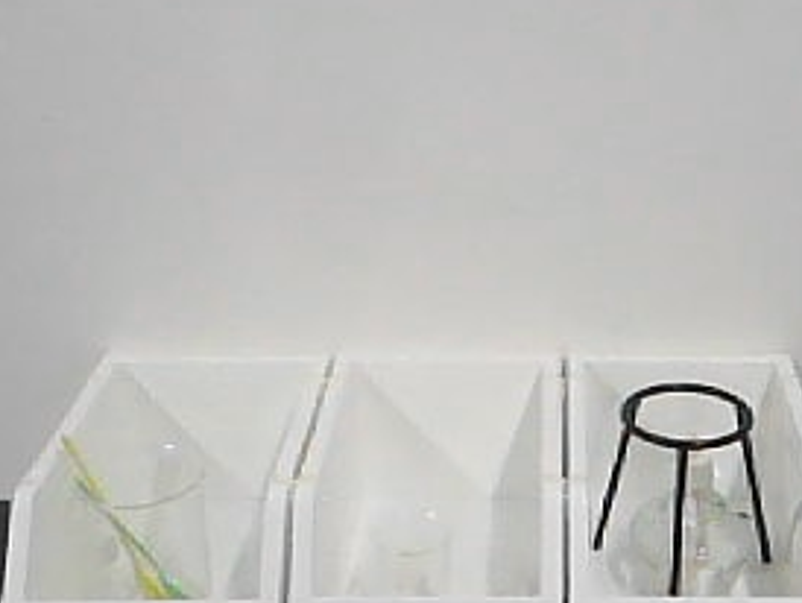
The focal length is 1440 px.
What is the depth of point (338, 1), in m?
0.891
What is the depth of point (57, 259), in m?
0.961
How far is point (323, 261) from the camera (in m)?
0.960
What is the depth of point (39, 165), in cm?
93.7
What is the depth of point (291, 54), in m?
0.904
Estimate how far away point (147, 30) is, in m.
0.900
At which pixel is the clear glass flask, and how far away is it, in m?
(718, 563), 0.911 m
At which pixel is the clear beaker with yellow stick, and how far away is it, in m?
(156, 519), 0.985 m
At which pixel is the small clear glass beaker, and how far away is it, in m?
(414, 537), 0.969 m
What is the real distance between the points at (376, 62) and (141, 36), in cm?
14.7
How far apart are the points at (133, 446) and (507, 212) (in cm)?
30.5
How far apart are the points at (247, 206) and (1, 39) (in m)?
0.182
